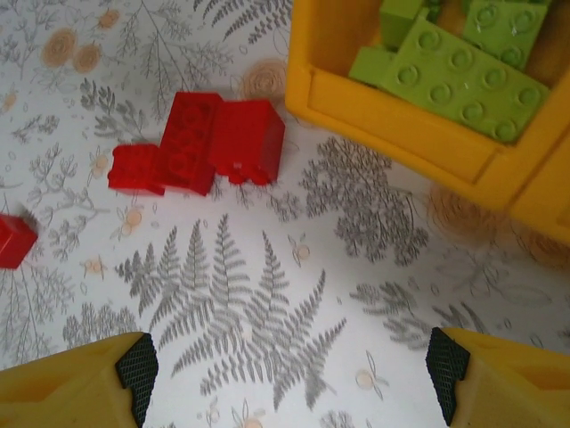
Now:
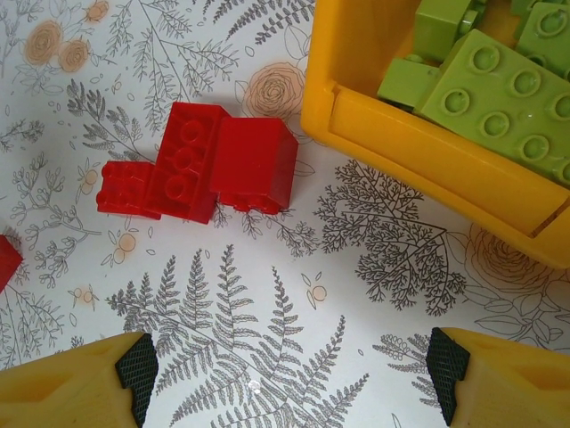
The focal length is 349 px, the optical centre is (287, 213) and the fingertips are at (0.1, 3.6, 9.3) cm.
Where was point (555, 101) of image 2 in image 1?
[485, 73]
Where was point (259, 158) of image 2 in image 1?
[250, 133]
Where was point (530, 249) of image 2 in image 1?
[471, 193]
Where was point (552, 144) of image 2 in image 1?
[485, 109]
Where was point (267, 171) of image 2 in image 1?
[256, 144]
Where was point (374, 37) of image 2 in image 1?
[345, 30]
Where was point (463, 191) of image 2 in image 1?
[417, 150]
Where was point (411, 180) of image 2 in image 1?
[375, 145]
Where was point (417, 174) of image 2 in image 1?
[380, 138]
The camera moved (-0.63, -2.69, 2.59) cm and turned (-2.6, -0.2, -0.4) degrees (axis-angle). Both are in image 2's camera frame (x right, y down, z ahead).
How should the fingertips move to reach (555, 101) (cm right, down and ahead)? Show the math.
Same point in image 1: (485, 73)
Lens distortion: small
Without the rotation = (485, 73) rotated by (2.6, 0.2, 0.4) degrees = (492, 55)
Shift in x = 492 - 555 = -63 px
Pixels from centre = 492 - 287 = 205 px
Depth = (focal length * move right - pixels from centre * move ahead) / shift = (349 * (-0.63) - 205 * 2.59) / (-63) = (-219.87 - 530.95) / (-63) = -750.82 / (-63) = 11.9 cm
Right of the camera ≈ 9.3 cm
Down from the camera ≈ -3.9 cm
From the fingertips = (right, down, depth) - fingertips = (9.3, -3.9, 11.9) - (0.1, 3.6, 9.3) = (9.2, -7.5, 2.6) cm
Between the fingers? no
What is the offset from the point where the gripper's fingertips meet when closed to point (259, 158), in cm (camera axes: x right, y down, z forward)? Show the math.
Same point in image 1: (250, 133)
Lens distortion: small
Without the rotation = (250, 133) rotated by (2.6, 0.2, 0.4) degrees = (251, 116)
Shift in y = 116 - 158 = -42 px
Pixels from centre = 116 - 213 = -97 px
Depth = (focal length * move down - pixels from centre * move ahead) / shift = (349 * (-2.69) - (-97) * 2.59) / (-42) = (-938.81 - (-251.23)) / (-42) = -687.58 / (-42) = 16.4 cm
Right of the camera = (x - centre x) * depth / focal length = (259 - 287) * 16.4 / 349 = -1.3 cm
Down from the camera = (y - centre y) * depth / focal length = (158 - 213) * 16.4 / 349 = -2.6 cm
From the fingertips = (right, down, depth) - fingertips = (-1.3, -2.6, 16.4) - (0.1, 3.6, 9.3) = (-1.4, -6.2, 7.1) cm
Between the fingers? no
